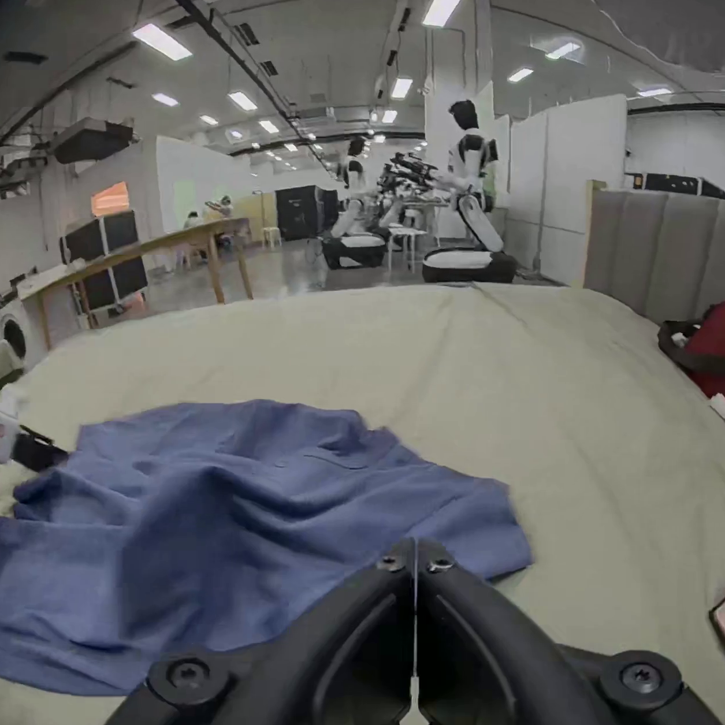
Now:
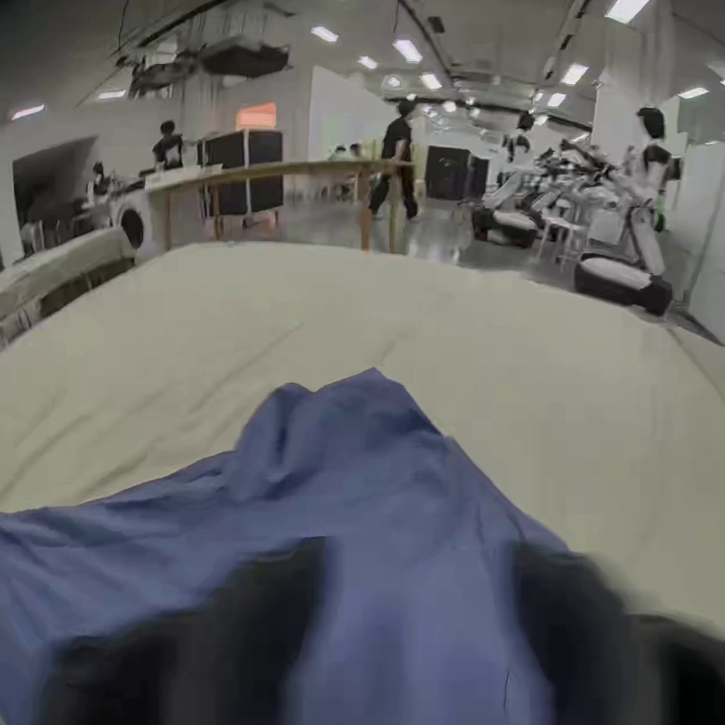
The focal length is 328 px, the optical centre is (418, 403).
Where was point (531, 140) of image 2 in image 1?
[365, 162]
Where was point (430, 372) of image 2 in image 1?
[243, 374]
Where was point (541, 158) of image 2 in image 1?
[382, 176]
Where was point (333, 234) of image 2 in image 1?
[197, 298]
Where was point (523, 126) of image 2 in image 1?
[354, 151]
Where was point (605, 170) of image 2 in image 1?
[425, 172]
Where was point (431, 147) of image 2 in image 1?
[278, 191]
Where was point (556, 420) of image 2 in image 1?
[333, 375]
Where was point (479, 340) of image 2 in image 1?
[285, 344]
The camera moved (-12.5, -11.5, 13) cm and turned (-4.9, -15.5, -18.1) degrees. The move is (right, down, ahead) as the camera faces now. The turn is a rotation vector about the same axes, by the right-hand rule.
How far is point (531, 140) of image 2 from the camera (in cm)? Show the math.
Same point in image 1: (365, 162)
Lens distortion: too large to triangulate
Depth ≈ 246.1 cm
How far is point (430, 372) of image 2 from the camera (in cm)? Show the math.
Same point in image 1: (243, 374)
Lens distortion: too large to triangulate
Depth ≈ 39.0 cm
